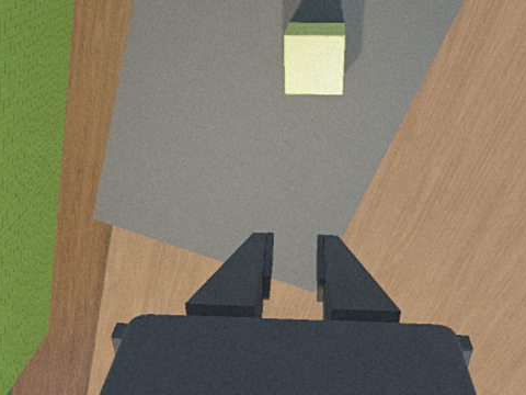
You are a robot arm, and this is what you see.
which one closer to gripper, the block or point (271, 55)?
The block
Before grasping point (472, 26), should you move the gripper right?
Yes
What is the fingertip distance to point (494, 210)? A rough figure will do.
Around 42 centimetres
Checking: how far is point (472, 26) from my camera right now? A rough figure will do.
Around 47 centimetres
